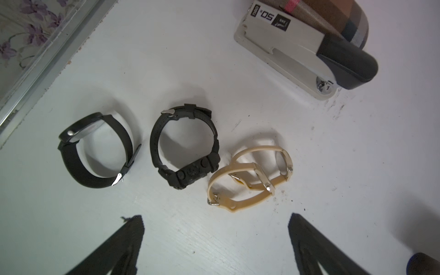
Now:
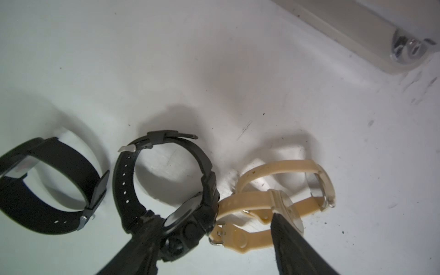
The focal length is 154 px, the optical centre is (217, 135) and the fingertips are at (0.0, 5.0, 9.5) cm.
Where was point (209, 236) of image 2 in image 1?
[207, 196]
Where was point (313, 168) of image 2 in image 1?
[279, 148]
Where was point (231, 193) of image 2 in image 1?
[226, 165]
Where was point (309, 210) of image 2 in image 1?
[279, 181]
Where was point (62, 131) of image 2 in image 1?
[113, 113]
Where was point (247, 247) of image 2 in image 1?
[236, 208]
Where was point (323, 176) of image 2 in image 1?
[285, 152]
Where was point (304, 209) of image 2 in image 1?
[276, 181]
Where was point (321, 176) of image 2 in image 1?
[284, 153]
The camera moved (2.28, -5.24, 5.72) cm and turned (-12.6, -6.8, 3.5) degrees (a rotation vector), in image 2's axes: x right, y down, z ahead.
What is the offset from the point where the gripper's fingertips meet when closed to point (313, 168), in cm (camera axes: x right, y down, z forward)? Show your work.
Match in image 1: (279, 148)
Lens distortion: small
Corrected for the turn = (279, 148) rotated by (12.6, 6.8, -3.5) degrees = (302, 109)
Parallax in y = 109 - 168 = -59 px
Pixels from centre = 109 - 135 = -26 px
Depth = (focal length × move down - pixels from centre × move ahead) / parallax = (154 × (-5.24) - (-26) × 5.72) / (-59) = (-806.96 - (-148.72)) / (-59) = -658.24 / (-59) = 11.2 cm
Right of the camera ≈ 7.0 cm
Down from the camera ≈ 2.2 cm
From the fingertips = (right, down, depth) - fingertips = (7.0, 2.2, 11.2) - (0.0, 5.0, 9.5) = (7.0, -2.8, 1.7) cm
Between the fingers? no
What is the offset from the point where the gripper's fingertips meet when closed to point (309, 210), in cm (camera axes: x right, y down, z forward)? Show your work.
Match in image 1: (279, 181)
Lens distortion: small
Corrected for the turn = (279, 181) rotated by (12.6, 6.8, -3.5) degrees = (300, 143)
Parallax in y = 143 - 210 = -67 px
Pixels from centre = 143 - 135 = 8 px
Depth = (focal length × move down - pixels from centre × move ahead) / parallax = (154 × (-5.24) - 8 × 5.72) / (-67) = (-806.96 - 45.76) / (-67) = -852.72 / (-67) = 12.7 cm
Right of the camera ≈ 7.6 cm
Down from the camera ≈ 5.8 cm
From the fingertips = (right, down, depth) - fingertips = (7.6, 5.8, 12.7) - (0.0, 5.0, 9.5) = (7.6, 0.8, 3.2) cm
Between the fingers? no
